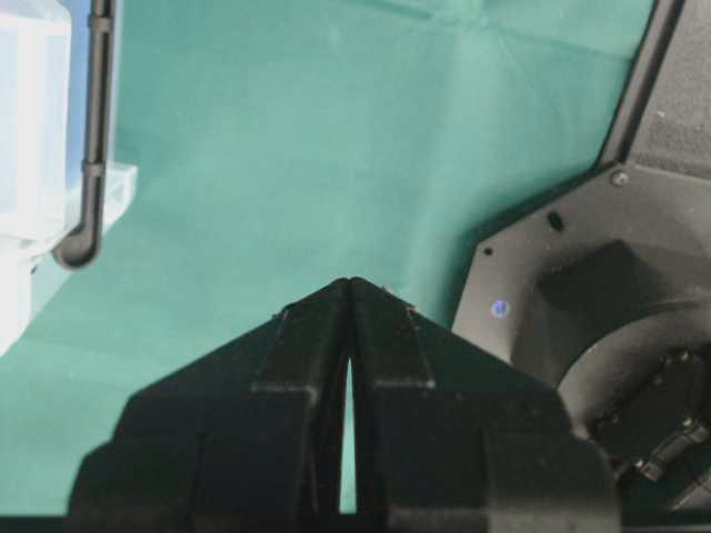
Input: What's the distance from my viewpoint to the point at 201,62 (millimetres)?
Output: 388 millimeters
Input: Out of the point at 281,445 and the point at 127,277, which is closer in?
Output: the point at 281,445
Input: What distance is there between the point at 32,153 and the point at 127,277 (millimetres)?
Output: 203 millimeters
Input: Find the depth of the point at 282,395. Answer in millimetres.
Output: 93 millimeters
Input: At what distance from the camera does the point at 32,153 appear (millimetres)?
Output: 243 millimeters
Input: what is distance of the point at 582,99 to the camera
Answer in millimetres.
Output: 389 millimeters
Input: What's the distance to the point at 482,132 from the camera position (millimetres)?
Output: 399 millimeters
